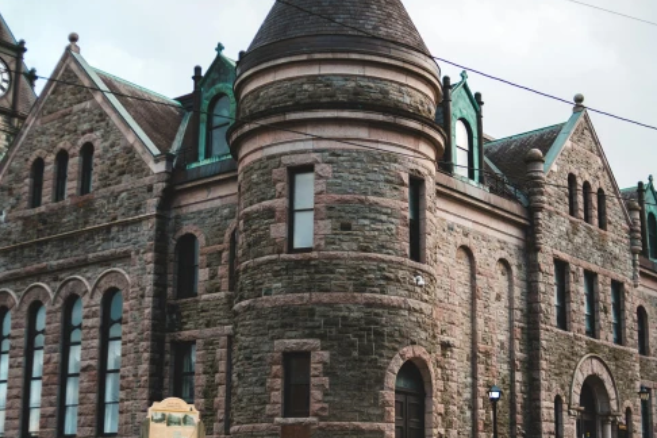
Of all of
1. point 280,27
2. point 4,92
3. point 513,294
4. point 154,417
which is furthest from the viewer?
point 4,92

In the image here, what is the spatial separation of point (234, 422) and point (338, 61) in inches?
332

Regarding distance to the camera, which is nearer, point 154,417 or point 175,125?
point 154,417

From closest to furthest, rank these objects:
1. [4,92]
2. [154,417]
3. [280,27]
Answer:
[154,417] < [280,27] < [4,92]

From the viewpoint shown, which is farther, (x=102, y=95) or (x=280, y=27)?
(x=102, y=95)

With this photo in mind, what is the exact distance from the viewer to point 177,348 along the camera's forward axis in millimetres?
28012

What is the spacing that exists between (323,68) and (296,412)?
7.72 m

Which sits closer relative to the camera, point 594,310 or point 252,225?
point 252,225

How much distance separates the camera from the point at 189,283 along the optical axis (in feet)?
93.0

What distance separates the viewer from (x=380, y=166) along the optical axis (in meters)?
24.8

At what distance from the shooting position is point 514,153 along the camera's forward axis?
3551 centimetres

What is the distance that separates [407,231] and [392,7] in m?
5.40

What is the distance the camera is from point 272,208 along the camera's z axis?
2472cm

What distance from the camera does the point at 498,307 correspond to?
98.2ft

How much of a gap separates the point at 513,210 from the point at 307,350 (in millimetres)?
9796

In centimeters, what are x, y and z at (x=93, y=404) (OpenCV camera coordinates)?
(-619, 490, 2879)

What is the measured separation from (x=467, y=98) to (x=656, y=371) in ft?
42.9

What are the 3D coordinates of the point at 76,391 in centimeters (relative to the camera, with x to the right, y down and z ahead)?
(-689, 471, 2979)

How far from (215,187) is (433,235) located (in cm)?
581

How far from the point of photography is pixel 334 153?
2456 centimetres

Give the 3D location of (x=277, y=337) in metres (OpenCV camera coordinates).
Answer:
(-1.10, 2.57, 23.79)

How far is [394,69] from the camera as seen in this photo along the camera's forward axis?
2512cm

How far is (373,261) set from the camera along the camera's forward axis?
24.1 metres
